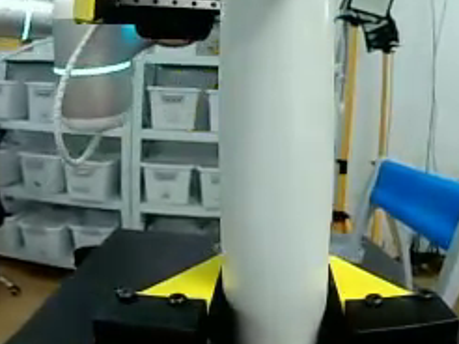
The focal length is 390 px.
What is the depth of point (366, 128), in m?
2.72
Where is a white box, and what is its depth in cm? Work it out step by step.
Pixel: (172, 105)
Opposite edges: (150, 107), (197, 110)
Size in the image = √((197 - 150)² + (110 - 107)²) = 47 px
Actual size ≈ 26.2 cm
Depth = focal length × actual size / size in the image = 390 × 26.2 / 47 = 217.4 cm
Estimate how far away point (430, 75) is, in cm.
281.8
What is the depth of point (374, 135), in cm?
272.9
